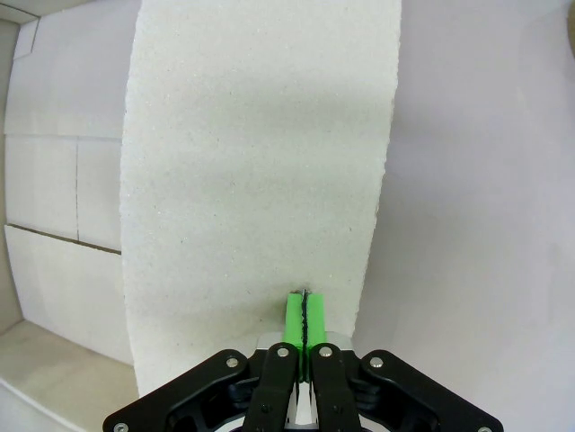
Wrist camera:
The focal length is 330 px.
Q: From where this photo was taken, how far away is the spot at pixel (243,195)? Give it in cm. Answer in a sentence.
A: The camera is separated from the spot at pixel (243,195) by 13.5 centimetres.
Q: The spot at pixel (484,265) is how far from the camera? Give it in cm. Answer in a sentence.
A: The range from the camera to the spot at pixel (484,265) is 21.6 centimetres.
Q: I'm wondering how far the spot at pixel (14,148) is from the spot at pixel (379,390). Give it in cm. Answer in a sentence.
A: Measured in 3D, the distance from the spot at pixel (379,390) to the spot at pixel (14,148) is 36.4 centimetres.
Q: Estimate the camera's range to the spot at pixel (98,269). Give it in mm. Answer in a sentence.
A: From the lens, the spot at pixel (98,269) is about 255 millimetres away.
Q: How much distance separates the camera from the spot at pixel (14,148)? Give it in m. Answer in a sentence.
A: Seen from the camera, the spot at pixel (14,148) lies at a depth of 0.240 metres.
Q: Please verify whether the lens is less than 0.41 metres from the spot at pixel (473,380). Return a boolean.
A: True
